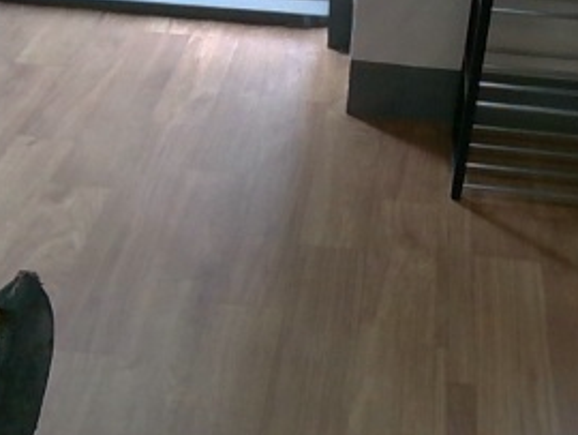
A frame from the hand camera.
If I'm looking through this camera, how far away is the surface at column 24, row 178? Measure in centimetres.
I'd say 134.5 cm.
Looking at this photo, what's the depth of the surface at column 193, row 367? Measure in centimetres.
I'd estimate 103.9 cm.
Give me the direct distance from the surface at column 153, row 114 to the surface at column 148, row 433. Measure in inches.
Just about 26.1 in.
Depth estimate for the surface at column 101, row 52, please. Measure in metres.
I'd say 1.671 m.
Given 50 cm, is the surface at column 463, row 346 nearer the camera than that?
No.
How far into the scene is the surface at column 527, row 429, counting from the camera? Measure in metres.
0.961 m or so.
